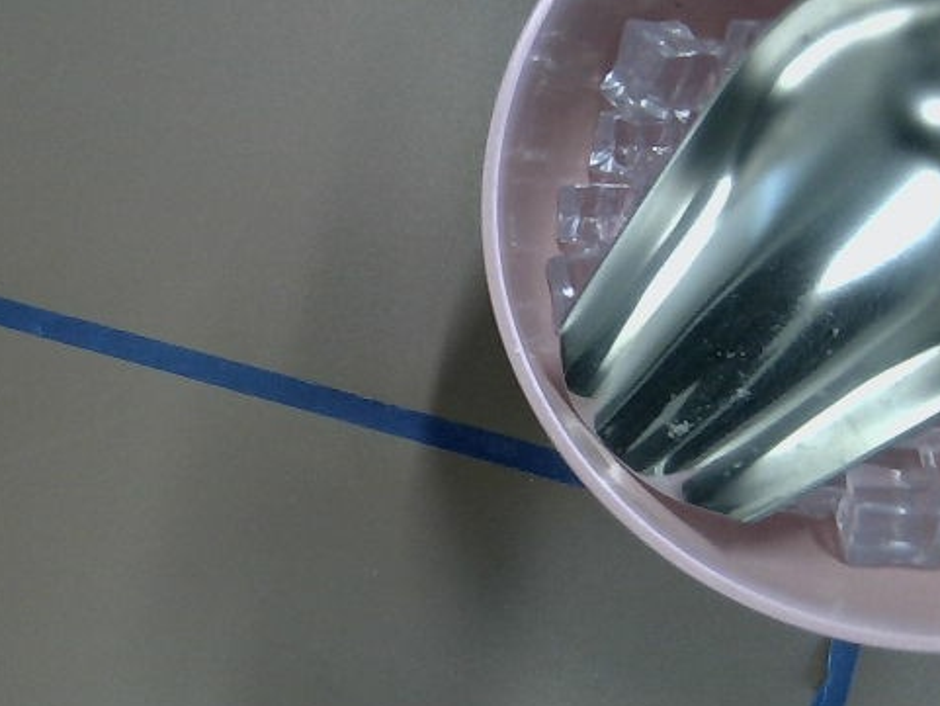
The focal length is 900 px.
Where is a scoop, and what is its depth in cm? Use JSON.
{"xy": [806, 294], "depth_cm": 22.7}
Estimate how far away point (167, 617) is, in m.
0.313
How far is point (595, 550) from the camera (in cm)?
30.1
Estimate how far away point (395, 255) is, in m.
0.315
